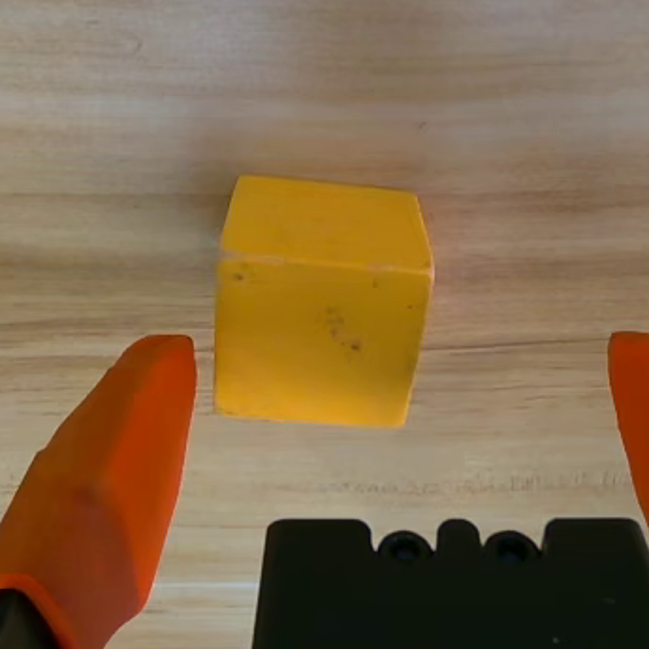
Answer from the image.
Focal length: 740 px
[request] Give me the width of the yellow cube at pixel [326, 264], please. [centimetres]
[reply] 3.9 centimetres.
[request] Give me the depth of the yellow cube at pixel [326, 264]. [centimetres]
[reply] 13.4 centimetres.
